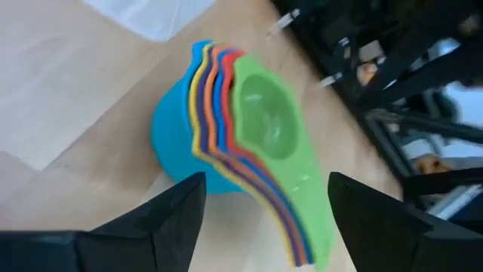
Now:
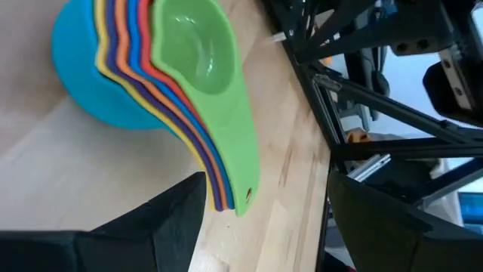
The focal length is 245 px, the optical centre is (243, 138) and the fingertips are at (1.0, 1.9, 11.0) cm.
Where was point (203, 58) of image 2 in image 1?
[270, 127]
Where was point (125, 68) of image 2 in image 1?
[215, 150]
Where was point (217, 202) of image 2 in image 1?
[296, 258]
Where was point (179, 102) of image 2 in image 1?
[258, 172]
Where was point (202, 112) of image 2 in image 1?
[278, 177]
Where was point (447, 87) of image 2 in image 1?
out of view
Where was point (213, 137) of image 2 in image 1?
[287, 195]
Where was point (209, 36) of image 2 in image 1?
[274, 108]
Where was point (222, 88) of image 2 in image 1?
[291, 151]
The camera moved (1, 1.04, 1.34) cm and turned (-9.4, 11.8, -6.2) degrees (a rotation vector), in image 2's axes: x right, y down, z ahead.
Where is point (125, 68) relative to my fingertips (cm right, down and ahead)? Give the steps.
Match in image 1: (215, 150)
Lens distortion: small
Corrected for the turn = (215, 150) rotated by (9.4, -11.8, 6.2) degrees = (163, 103)
Shift in x = 163 - 125 = 38 px
Pixels from centre = 163 - 243 = -80 px
Depth = (focal length * move right - pixels from centre * move ahead) / shift = (245 * 1 - (-80) * 1.34) / 38 = (245 - (-107.2)) / 38 = 352.2 / 38 = 9.3 cm
Right of the camera = (x - centre x) * depth / focal length = (125 - 243) * 9.3 / 245 = -4.5 cm
Down from the camera = (y - centre y) * depth / focal length = (68 - 138) * 9.3 / 245 = -2.7 cm
From the fingertips = (right, down, depth) - fingertips = (-4.5, -2.7, 9.3) - (1.0, 1.9, 11.0) = (-5.5, -4.6, -1.7) cm
Between the fingers? no
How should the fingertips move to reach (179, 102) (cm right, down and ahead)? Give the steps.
Match in image 1: (258, 172)
Lens distortion: small
Corrected for the turn = (258, 172) rotated by (9.4, -11.8, 6.2) degrees = (206, 130)
Shift in y = 130 - 102 = 28 px
Pixels from centre = 130 - 138 = -8 px
Depth = (focal length * move down - pixels from centre * move ahead) / shift = (245 * 1.04 - (-8) * 1.34) / 28 = (254.8 - (-10.72)) / 28 = 265.52 / 28 = 9.5 cm
Right of the camera = (x - centre x) * depth / focal length = (179 - 243) * 9.5 / 245 = -2.5 cm
Down from the camera = (y - centre y) * depth / focal length = (102 - 138) * 9.5 / 245 = -1.4 cm
From the fingertips = (right, down, depth) - fingertips = (-2.5, -1.4, 9.5) - (1.0, 1.9, 11.0) = (-3.5, -3.3, -1.5) cm
Between the fingers? no
